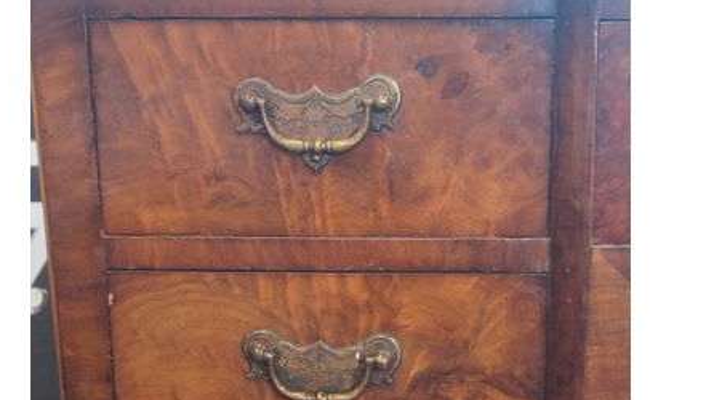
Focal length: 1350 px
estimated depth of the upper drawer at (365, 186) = 80.3 cm
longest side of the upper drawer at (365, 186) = 26.8 cm
